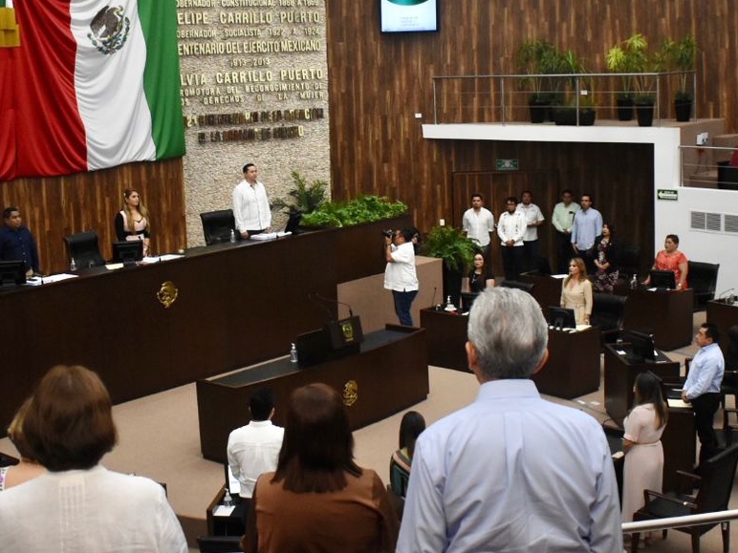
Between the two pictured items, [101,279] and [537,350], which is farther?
[101,279]

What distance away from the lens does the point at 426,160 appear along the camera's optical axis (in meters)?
19.1

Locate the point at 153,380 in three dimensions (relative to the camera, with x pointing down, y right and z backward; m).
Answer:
(1.07, -2.22, -12.81)

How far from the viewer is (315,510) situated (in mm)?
3188

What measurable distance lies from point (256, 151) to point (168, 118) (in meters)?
1.71

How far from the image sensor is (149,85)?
15.1 m

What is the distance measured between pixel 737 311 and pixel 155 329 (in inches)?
247

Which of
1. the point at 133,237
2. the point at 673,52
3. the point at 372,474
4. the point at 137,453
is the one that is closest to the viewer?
the point at 372,474

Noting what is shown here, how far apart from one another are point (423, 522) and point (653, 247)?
16.6 m

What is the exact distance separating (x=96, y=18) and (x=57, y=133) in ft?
4.73

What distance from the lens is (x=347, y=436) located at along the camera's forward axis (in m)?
3.25

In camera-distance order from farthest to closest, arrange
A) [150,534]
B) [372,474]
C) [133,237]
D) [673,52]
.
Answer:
[673,52] → [133,237] → [372,474] → [150,534]

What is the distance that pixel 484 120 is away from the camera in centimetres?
1907

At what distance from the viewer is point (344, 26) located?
18633mm

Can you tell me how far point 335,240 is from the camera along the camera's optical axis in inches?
578

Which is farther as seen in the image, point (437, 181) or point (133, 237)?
point (437, 181)

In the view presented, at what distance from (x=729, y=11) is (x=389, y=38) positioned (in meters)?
5.04

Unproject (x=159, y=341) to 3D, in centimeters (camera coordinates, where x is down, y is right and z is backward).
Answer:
(67, -216, -1280)

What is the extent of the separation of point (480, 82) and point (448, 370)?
6.63 m

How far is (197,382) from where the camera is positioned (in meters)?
11.3

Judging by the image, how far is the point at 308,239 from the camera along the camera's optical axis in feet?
46.8

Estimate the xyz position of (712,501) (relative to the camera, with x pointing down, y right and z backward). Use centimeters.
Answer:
(154, 235, -853)

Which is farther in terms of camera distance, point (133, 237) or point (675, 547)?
point (133, 237)
